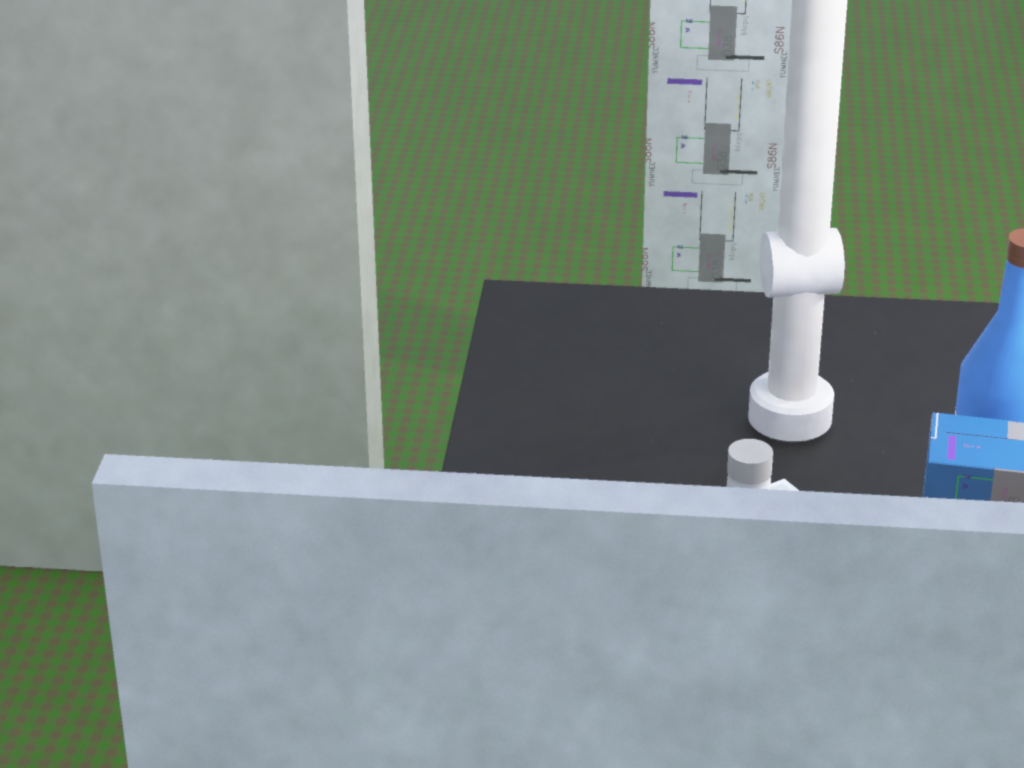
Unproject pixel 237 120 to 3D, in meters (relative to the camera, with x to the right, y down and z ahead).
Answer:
(-0.306, -0.294, 2.511)

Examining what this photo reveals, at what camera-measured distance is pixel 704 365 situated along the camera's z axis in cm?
205.2

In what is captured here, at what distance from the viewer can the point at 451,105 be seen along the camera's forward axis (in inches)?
159.12

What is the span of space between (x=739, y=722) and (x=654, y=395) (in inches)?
44.29

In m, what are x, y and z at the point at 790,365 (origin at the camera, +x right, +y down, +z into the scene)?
(0.237, -0.016, 1.917)

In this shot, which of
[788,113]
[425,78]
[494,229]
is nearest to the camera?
[788,113]

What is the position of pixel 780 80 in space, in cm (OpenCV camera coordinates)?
(34.5, -38.9, 289.0)

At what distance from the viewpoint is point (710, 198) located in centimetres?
299.1

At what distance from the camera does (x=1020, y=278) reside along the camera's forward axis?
1631 mm

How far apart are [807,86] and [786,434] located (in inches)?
12.57

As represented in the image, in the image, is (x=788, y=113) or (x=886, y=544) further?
(x=788, y=113)

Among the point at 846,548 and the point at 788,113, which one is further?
the point at 788,113

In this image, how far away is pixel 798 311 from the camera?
1.89m

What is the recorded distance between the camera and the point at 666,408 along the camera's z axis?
1992mm

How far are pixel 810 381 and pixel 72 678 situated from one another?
115.7cm

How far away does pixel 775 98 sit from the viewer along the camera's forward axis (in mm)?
2904

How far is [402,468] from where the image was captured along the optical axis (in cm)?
307.5

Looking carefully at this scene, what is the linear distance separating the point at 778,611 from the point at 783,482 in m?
1.02

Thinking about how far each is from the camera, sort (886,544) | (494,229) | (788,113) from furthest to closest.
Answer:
(494,229)
(788,113)
(886,544)

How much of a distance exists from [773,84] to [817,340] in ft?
3.42

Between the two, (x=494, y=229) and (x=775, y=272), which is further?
(x=494, y=229)

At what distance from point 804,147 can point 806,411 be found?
24.4 cm

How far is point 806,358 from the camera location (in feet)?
6.28
